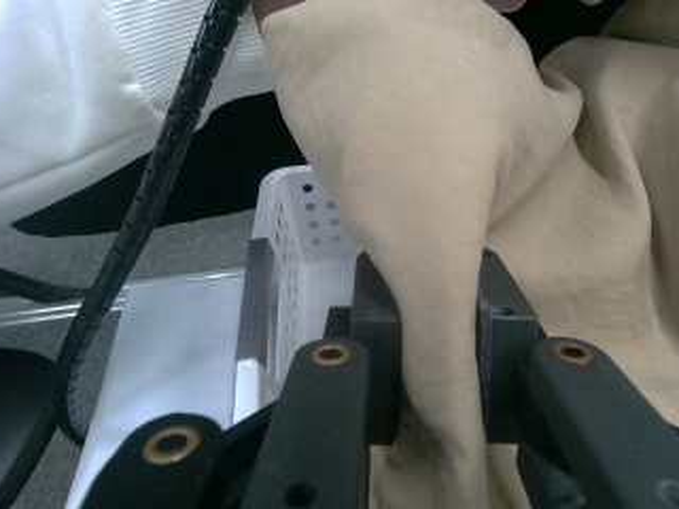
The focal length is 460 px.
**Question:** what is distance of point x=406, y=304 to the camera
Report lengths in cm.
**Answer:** The camera sees point x=406, y=304 at a depth of 8.1 cm.

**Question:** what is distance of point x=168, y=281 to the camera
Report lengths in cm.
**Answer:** The camera sees point x=168, y=281 at a depth of 34.7 cm.

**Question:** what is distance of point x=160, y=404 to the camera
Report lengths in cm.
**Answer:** The camera sees point x=160, y=404 at a depth of 28.5 cm.

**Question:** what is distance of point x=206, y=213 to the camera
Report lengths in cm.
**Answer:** The camera sees point x=206, y=213 at a depth of 111.5 cm.

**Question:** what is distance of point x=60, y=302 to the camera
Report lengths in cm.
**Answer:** The camera sees point x=60, y=302 at a depth of 117.9 cm.

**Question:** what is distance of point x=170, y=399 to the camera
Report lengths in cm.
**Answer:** The camera sees point x=170, y=399 at a depth of 28.7 cm.

